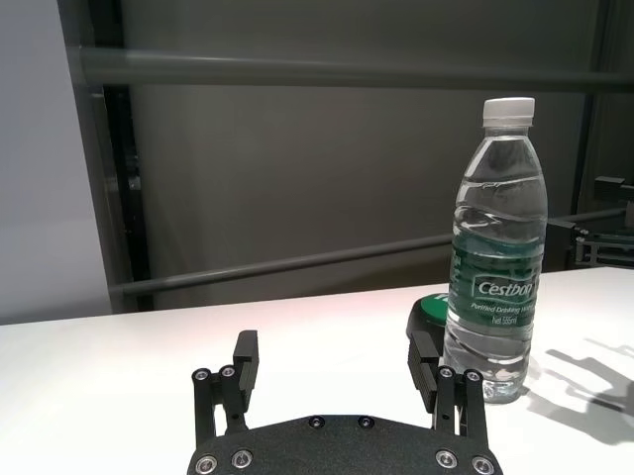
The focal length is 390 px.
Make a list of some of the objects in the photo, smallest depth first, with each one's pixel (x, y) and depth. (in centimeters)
- clear plastic water bottle: [500, 215], 26.2 cm
- black and green round object: [428, 314], 37.2 cm

